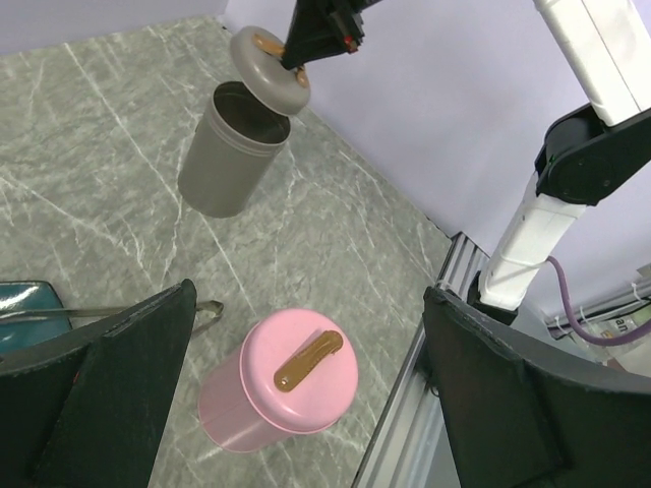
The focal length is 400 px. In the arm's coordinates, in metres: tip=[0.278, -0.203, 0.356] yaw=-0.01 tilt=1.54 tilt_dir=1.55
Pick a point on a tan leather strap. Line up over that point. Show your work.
Tan leather strap: pixel (329, 343)
Spot straight below the gripper: (149, 448)
Gap right in the picture ≈ 0.105 m
Gap up in the picture ≈ 0.070 m
Picture right, in the arm's axes = (cos(yaw), sin(yaw)) = (cos(-0.01), sin(-0.01)) = (1.000, -0.010)
Picture up, in the arm's axes = (-sin(yaw), cos(yaw)) = (0.010, 1.000)
Move = gap right × picture right + gap up × picture up = 0.105 × (1.000, -0.010) + 0.070 × (0.010, 1.000) = (0.106, 0.069) m
Target = tip + move = (0.278, -0.203) + (0.106, 0.069) = (0.384, -0.134) m
Length of the move = √(0.106² + 0.069²) = 0.126 m
Lined up to begin with (within 0.02 m)? 0.126 ≥ 0.02, so no
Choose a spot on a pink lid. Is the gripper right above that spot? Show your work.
Pink lid: pixel (308, 409)
Spot straight below the gripper: (149, 448)
Gap right in the picture ≈ 0.092 m
Gap up in the picture ≈ 0.014 m
Picture right, in the arm's axes = (cos(yaw), sin(yaw)) = (cos(-0.01), sin(-0.01)) = (1.000, -0.010)
Picture up, in the arm's axes = (-sin(yaw), cos(yaw)) = (0.010, 1.000)
Move = gap right × picture right + gap up × picture up = 0.092 × (1.000, -0.010) + 0.014 × (0.010, 1.000) = (0.092, 0.013) m
Target = tip + move = (0.278, -0.203) + (0.092, 0.013) = (0.370, -0.190) m
Length of the move = √(0.092² + 0.013²) = 0.093 m
Lined up (within 0.02 m)? 0.093 ≥ 0.02, so no
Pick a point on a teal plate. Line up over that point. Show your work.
Teal plate: pixel (18, 295)
Spot straight below the gripper: (149, 448)
Gap right in the picture ≈ -0.157 m
Gap up in the picture ≈ 0.111 m
Picture right, in the arm's axes = (cos(yaw), sin(yaw)) = (cos(-0.01), sin(-0.01)) = (1.000, -0.010)
Picture up, in the arm's axes = (-sin(yaw), cos(yaw)) = (0.010, 1.000)
Move = gap right × picture right + gap up × picture up = -0.157 × (1.000, -0.010) + 0.111 × (0.010, 1.000) = (-0.156, 0.113) m
Target = tip + move = (0.278, -0.203) + (-0.156, 0.113) = (0.122, -0.090) m
Length of the move = √((-0.156)² + 0.113²) = 0.193 m
Lined up to begin with (within 0.02 m)? 0.193 ≥ 0.02, so no
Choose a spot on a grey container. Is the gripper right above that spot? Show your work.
Grey container: pixel (240, 136)
Spot straight below the gripper: (149, 448)
Gap right in the picture ≈ -0.009 m (as if seen from straight overhead; perspective puts the point's pixel right of the landing spot)
Gap up in the picture ≈ 0.296 m
Picture right, in the arm's axes = (cos(yaw), sin(yaw)) = (cos(-0.01), sin(-0.01)) = (1.000, -0.010)
Picture up, in the arm's axes = (-sin(yaw), cos(yaw)) = (0.010, 1.000)
Move = gap right × picture right + gap up × picture up = -0.009 × (1.000, -0.010) + 0.296 × (0.010, 1.000) = (-0.006, 0.296) m
Target = tip + move = (0.278, -0.203) + (-0.006, 0.296) = (0.272, 0.093) m
Length of the move = √((-0.006)² + 0.296²) = 0.296 m
Lined up (within 0.02 m)? 0.296 ≥ 0.02, so no
